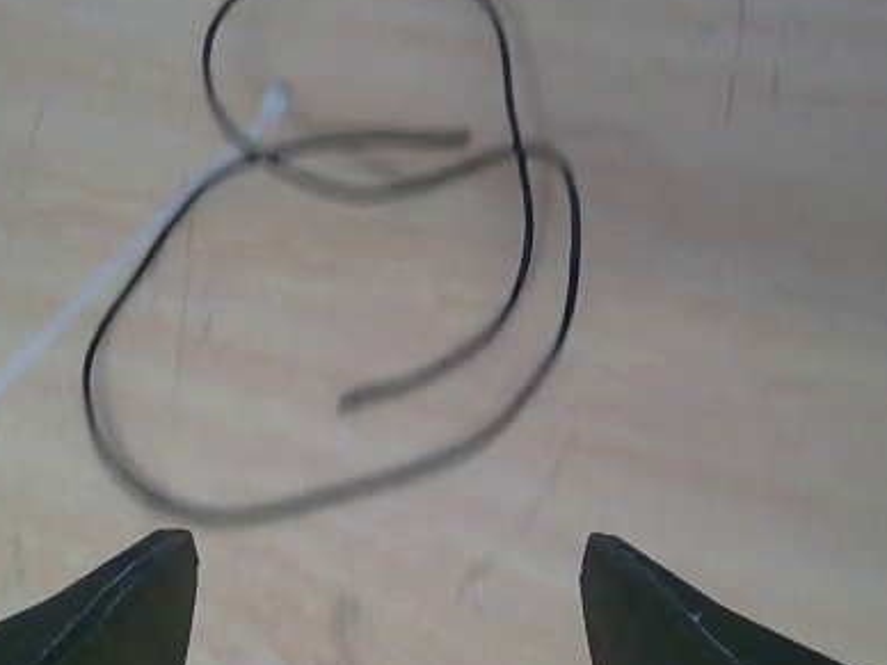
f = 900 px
How far is the faint pale straight strip near (x=275, y=103) from my fingertips in cm? Roughly is fine.
20
